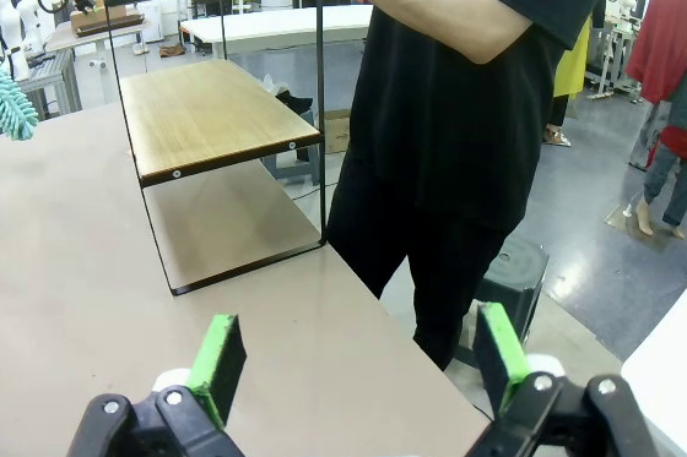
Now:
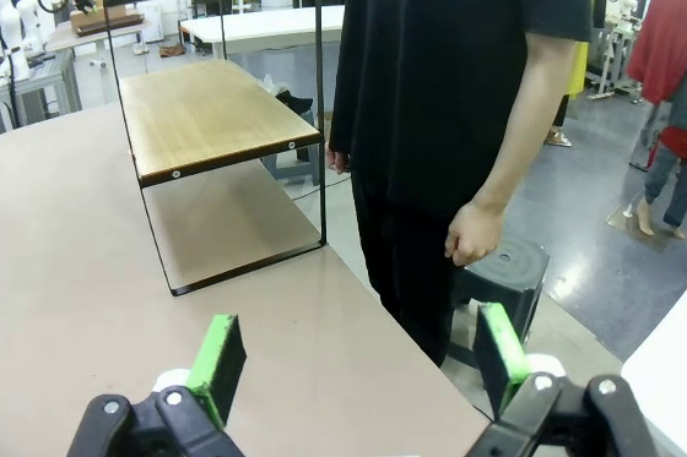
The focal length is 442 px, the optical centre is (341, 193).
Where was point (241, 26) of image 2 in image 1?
[241, 26]
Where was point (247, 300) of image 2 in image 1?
[247, 300]
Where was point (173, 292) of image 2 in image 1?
[173, 291]
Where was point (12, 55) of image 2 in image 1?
[12, 55]
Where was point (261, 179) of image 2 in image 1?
[262, 179]
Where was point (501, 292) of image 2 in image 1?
[501, 291]
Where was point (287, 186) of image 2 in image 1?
[287, 186]
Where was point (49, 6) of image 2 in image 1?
[49, 7]
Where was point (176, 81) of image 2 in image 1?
[176, 81]
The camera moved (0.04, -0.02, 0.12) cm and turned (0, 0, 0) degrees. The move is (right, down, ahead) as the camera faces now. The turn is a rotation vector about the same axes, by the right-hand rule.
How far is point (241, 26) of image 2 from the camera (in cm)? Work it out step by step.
Same point in image 1: (241, 26)
Lens distortion: too large to triangulate
Depth by eye: about 195.8 cm
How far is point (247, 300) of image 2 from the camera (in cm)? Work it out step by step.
Same point in image 1: (247, 300)
Lens distortion: small
Corrected for the turn = (247, 300) rotated by (0, 0, 0) degrees = (247, 300)
Parallax in x = 247 - 247 = 0 px, too small to triangulate
Depth by eye: about 49.1 cm
